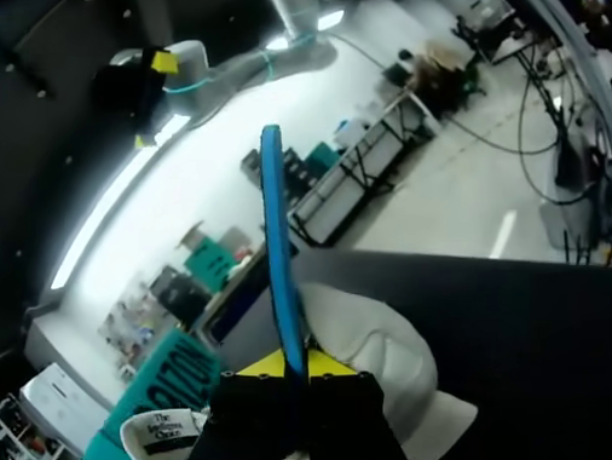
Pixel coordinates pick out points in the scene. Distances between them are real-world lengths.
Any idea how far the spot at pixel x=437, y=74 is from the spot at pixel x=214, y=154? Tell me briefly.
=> Estimated: 329 cm.
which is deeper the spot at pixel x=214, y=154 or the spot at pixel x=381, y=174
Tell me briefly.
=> The spot at pixel x=381, y=174, by depth.
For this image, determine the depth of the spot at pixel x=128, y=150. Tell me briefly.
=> Roughly 243 cm from the viewpoint.
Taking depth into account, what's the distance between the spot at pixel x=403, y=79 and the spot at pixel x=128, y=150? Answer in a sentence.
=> I'd say 410 cm.
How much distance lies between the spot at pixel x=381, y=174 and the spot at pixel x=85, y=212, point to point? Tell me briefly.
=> About 393 cm, straight-line.
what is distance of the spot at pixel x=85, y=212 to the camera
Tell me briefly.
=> Somewhere near 221 cm.
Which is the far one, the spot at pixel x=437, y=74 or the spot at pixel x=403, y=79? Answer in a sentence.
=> That would be the spot at pixel x=403, y=79.
